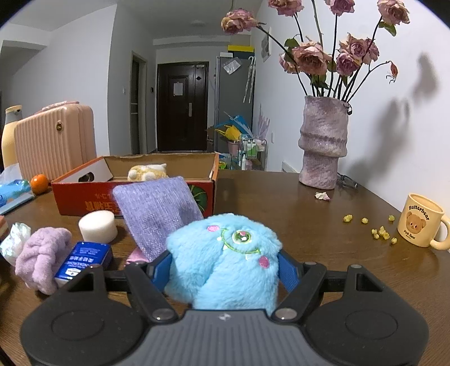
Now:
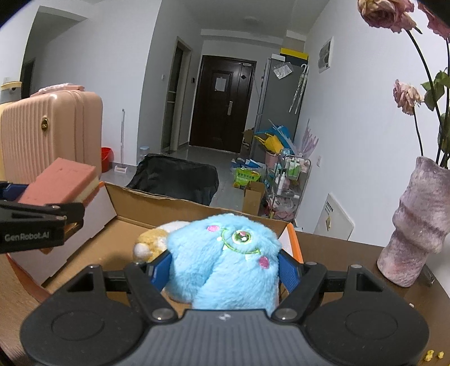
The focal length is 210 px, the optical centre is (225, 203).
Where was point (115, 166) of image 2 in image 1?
hidden
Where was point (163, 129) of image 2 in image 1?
[131, 139]
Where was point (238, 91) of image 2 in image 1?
[195, 92]
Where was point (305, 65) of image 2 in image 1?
[252, 57]
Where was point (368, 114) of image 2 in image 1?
[300, 87]
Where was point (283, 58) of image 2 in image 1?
[231, 54]
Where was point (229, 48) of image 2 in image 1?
[181, 53]
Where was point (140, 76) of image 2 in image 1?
[104, 93]
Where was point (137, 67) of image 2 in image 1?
[100, 86]
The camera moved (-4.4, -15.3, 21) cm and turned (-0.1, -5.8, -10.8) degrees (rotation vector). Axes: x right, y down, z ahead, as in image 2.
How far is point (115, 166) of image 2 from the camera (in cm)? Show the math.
Same point in image 1: hidden, so can't triangulate
Depth: about 265.3 cm
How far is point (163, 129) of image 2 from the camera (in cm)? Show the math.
Same point in image 1: (131, 139)
Lens distortion: too large to triangulate
Depth: about 325.7 cm
